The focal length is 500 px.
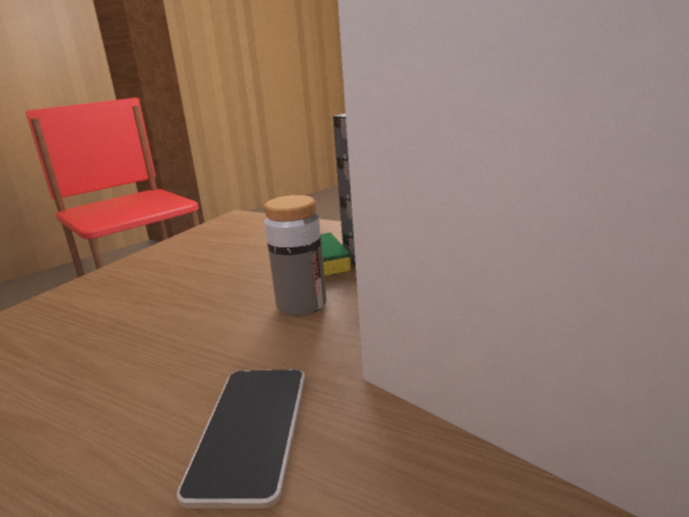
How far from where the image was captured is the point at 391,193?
368 millimetres

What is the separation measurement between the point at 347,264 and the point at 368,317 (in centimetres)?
26.2

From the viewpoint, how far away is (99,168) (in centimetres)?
202.5

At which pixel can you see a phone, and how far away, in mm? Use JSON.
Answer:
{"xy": [245, 442], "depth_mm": 386}

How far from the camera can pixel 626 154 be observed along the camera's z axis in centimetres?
25.3

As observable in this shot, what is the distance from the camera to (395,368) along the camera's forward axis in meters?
0.43

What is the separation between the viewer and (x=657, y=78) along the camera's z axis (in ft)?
0.77

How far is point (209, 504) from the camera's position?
0.34m

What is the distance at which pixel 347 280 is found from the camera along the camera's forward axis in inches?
26.37

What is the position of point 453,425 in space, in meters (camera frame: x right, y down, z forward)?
(0.088, 0.134, 0.401)

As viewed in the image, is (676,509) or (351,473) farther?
(351,473)

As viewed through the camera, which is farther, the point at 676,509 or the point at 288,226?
the point at 288,226

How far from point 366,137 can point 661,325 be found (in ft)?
0.73

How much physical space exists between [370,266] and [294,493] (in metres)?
0.18

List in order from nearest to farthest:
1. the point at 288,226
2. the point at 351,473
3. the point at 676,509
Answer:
the point at 676,509 < the point at 351,473 < the point at 288,226

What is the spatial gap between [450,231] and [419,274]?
0.05 m

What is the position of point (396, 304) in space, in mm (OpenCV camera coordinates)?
(42, 37, 402)

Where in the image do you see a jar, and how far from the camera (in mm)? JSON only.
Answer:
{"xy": [295, 254], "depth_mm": 551}

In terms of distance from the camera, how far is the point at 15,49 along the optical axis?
234.5 cm
